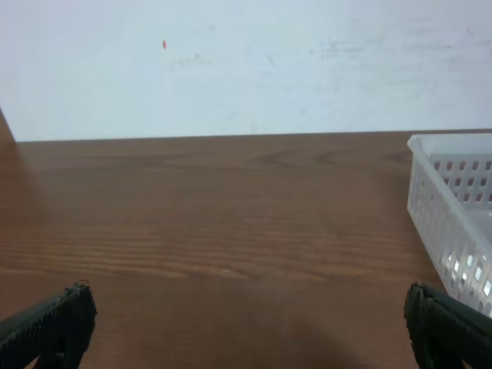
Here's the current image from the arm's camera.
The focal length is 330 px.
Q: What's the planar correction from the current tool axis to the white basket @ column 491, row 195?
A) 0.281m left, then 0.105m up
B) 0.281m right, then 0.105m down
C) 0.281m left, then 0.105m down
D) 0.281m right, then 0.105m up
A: B
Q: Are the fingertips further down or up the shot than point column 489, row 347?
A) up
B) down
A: A
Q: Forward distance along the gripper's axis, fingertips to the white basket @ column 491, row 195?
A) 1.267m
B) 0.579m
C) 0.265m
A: C
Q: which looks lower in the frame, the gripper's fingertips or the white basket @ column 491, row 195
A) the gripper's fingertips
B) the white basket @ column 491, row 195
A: A
